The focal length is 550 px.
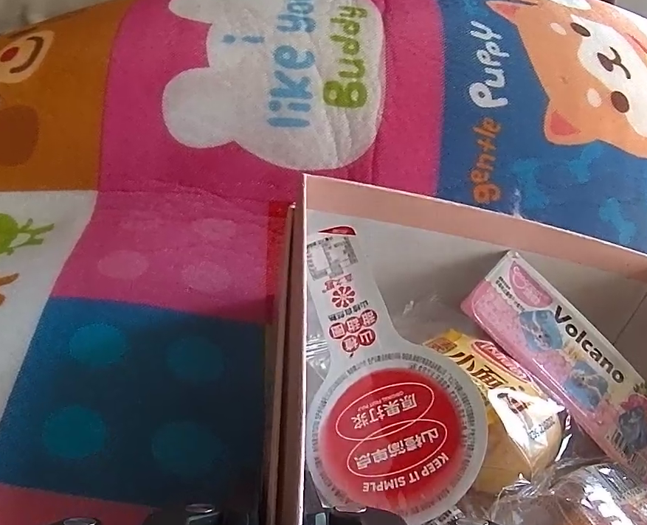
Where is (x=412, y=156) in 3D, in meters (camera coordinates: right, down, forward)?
(0.053, -0.064, 0.324)

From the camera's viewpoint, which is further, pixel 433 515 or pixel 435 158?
pixel 435 158

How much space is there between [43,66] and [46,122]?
39 millimetres

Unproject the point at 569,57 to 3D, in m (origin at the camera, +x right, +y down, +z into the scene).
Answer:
(0.175, -0.151, 0.345)

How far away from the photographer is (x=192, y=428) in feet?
0.618

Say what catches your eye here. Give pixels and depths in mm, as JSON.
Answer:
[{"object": "box", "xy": [575, 355], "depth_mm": 224}]

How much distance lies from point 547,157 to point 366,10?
14.8 cm

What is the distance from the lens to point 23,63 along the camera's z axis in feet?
0.954

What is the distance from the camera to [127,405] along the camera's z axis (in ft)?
0.623

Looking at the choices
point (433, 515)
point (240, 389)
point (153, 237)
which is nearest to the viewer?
point (433, 515)

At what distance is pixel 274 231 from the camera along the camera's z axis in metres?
0.297

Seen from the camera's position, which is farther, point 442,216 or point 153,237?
point 153,237

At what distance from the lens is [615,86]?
0.347 meters

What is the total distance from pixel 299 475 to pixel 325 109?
9.92 inches

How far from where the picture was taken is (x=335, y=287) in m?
0.193

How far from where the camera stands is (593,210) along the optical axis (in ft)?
1.133

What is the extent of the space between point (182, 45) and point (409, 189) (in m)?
0.159

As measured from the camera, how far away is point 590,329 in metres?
0.233
